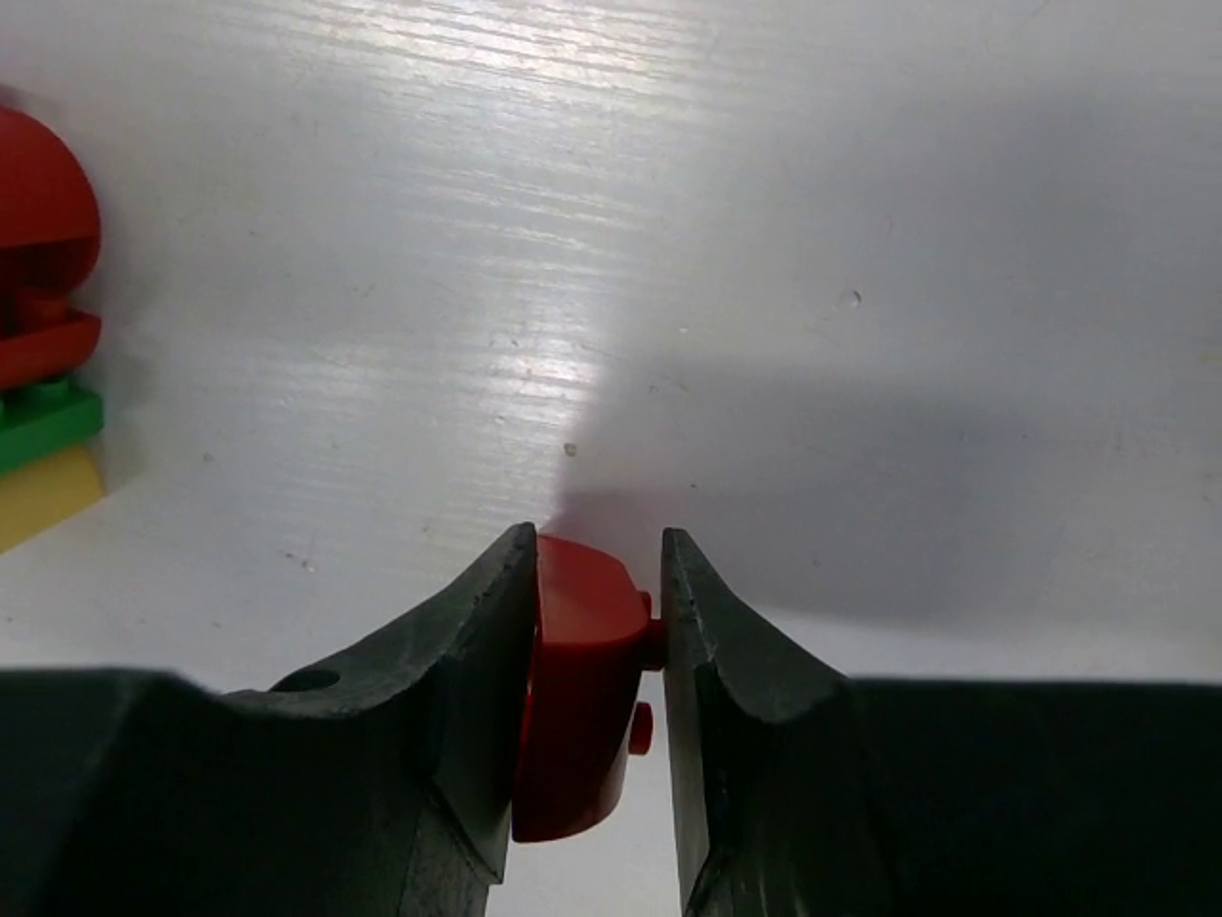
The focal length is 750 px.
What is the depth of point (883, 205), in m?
0.133
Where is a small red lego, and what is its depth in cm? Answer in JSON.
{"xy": [579, 679], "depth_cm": 11.9}
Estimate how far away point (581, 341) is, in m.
0.150
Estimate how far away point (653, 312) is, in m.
0.146
